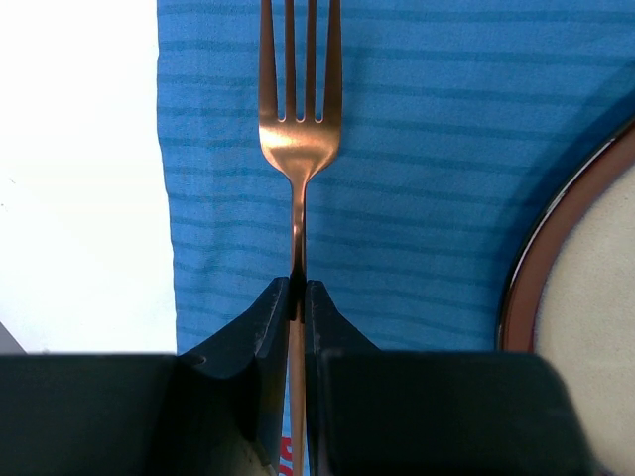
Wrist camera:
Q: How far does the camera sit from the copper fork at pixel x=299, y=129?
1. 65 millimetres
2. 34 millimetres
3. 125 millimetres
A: 3.
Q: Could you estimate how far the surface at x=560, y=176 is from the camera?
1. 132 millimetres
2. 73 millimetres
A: 1.
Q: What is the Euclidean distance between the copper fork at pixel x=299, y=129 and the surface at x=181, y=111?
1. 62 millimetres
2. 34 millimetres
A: 1.
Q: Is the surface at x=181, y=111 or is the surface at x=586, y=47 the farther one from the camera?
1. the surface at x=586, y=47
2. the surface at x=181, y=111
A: 2.
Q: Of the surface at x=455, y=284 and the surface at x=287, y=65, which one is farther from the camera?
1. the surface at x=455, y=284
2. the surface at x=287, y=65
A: 1.
